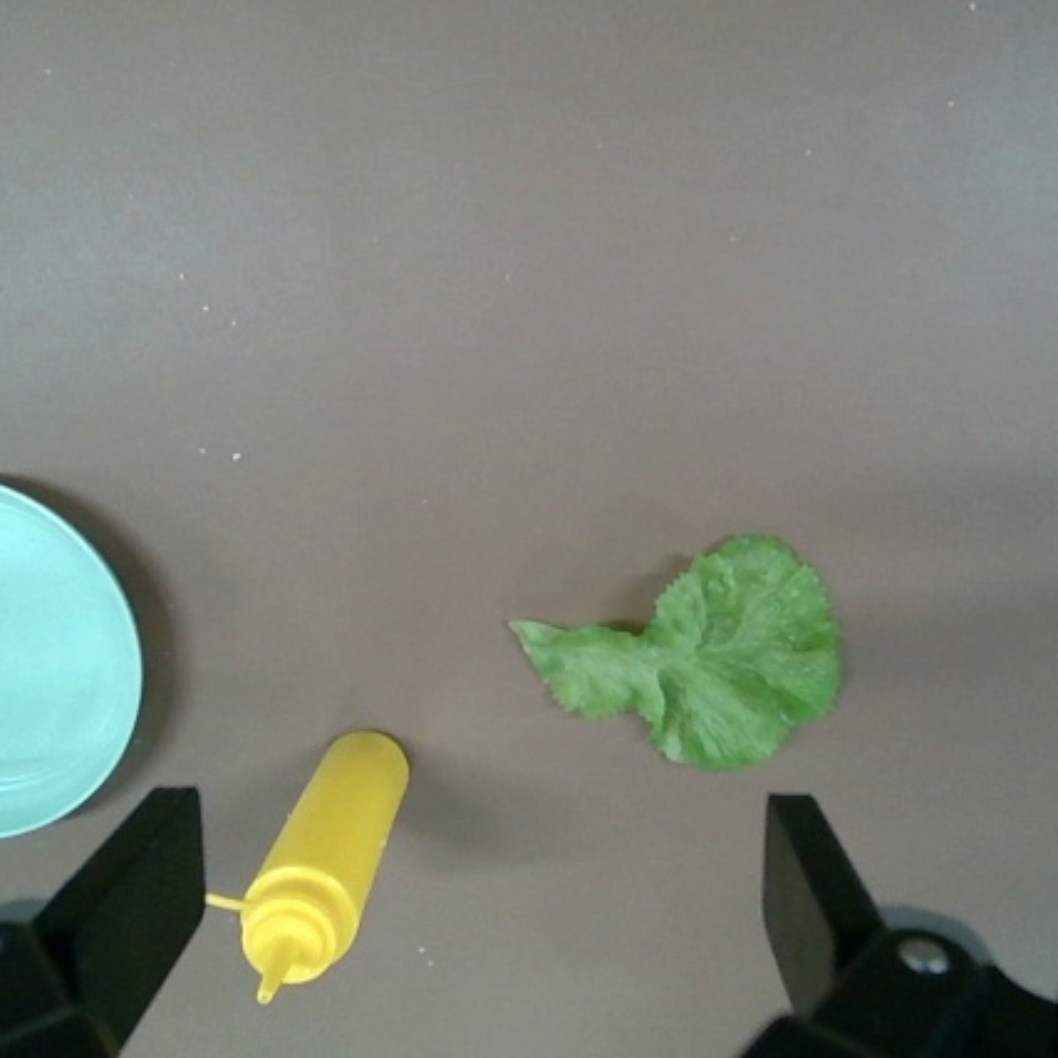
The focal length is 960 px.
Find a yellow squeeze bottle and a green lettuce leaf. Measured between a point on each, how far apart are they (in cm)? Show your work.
Yellow squeeze bottle: at (306, 898), depth ≈ 38.0 cm
Green lettuce leaf: at (734, 667), depth ≈ 50.2 cm
Offset in the image plane ≈ 20.4 cm
Depth offset = 50.2 − 38.0 = 12.2 cm
Straight-line distance = √(offset in the image plane² + depth offset²) = √(20.4² + 12.2²) = 23.8 cm
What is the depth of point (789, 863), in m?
0.131
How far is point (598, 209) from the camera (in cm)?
47.9
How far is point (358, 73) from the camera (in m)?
0.471
